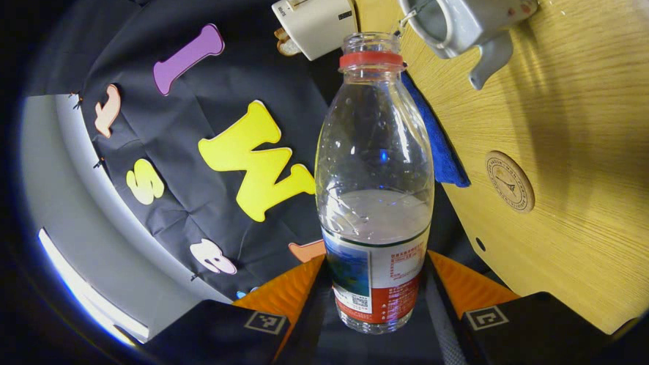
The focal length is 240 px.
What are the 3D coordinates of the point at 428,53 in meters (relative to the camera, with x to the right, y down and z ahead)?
(0.131, -0.195, 0.244)

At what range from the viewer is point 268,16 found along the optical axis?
0.55m

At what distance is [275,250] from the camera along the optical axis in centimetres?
82.5

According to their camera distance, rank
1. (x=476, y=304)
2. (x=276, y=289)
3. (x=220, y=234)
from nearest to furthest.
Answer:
(x=476, y=304), (x=276, y=289), (x=220, y=234)

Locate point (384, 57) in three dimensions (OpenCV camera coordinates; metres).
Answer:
(0.024, -0.063, 0.087)

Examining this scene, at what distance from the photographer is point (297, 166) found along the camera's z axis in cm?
68.9

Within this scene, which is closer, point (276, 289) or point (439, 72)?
point (276, 289)

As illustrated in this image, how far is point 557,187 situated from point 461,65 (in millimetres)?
180

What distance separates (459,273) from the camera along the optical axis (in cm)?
10.0

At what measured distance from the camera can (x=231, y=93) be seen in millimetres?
663

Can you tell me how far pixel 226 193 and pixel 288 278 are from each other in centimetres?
74.1

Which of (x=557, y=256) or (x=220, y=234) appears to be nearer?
(x=557, y=256)

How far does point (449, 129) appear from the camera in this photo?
1.101 feet

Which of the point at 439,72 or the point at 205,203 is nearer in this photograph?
the point at 439,72

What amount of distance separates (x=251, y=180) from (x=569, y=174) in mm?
753

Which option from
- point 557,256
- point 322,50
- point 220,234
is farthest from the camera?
point 220,234

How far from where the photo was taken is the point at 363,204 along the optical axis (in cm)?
9.6

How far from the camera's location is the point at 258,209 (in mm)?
754

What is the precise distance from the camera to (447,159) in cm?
39.1

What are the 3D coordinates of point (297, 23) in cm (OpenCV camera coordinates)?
(-7.4, -34.2, 35.7)

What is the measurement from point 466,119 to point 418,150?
0.23 metres

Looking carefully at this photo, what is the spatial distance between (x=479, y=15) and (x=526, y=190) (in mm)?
241

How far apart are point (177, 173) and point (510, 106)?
3.291 ft
